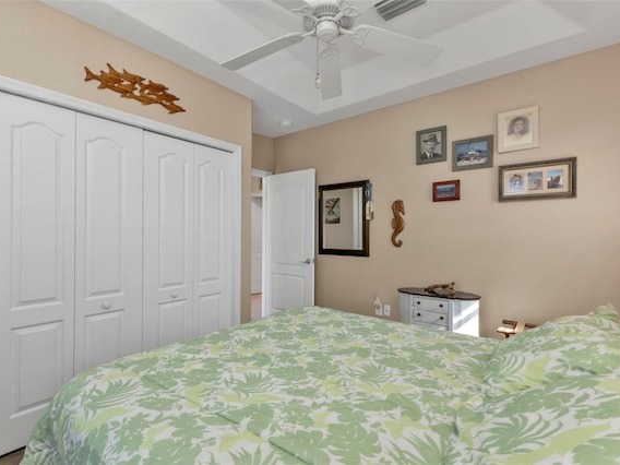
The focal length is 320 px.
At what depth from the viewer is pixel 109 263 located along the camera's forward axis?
88.9 inches

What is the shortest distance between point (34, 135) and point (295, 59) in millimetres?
2166

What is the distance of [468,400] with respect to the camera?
0.99 m

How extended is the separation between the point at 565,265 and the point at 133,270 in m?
3.23

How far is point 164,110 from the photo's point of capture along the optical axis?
8.35 feet

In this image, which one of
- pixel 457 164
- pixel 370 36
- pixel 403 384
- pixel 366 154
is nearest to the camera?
pixel 403 384

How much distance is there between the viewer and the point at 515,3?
2319mm

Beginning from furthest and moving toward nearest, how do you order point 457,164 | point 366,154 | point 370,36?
point 366,154, point 457,164, point 370,36

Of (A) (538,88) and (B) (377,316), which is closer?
(A) (538,88)

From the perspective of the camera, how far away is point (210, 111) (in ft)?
9.41

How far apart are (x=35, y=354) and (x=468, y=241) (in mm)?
3251

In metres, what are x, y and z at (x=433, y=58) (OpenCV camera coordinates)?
(0.72, -1.01, 1.87)

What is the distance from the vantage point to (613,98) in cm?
227

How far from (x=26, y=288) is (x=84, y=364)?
606mm

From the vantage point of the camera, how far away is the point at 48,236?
6.50 feet

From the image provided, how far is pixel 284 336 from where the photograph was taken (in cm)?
166

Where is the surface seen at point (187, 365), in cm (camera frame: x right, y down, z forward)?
(-48, 52, 128)

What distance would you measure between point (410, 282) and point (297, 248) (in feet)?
4.71

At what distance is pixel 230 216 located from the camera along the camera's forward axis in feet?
10.0

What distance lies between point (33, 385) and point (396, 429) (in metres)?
2.19

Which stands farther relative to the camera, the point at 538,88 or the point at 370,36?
the point at 538,88

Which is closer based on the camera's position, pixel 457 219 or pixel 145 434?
pixel 145 434

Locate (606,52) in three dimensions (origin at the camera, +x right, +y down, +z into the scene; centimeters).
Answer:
(214, -129, 230)
